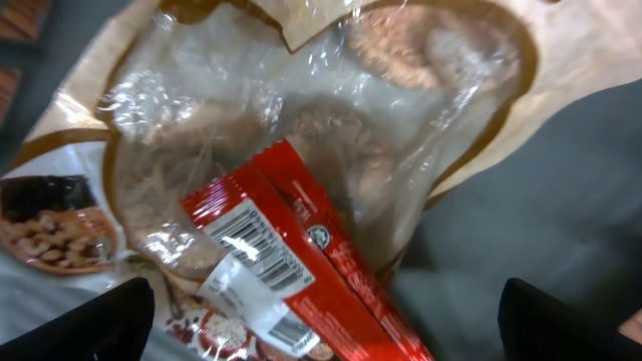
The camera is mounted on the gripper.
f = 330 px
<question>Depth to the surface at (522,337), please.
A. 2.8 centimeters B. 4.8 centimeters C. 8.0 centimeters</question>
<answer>C.</answer>
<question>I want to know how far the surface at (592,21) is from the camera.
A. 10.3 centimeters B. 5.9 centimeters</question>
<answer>A.</answer>
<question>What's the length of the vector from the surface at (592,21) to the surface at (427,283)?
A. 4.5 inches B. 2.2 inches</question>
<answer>A.</answer>
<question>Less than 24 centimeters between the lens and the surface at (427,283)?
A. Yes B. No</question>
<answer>A.</answer>
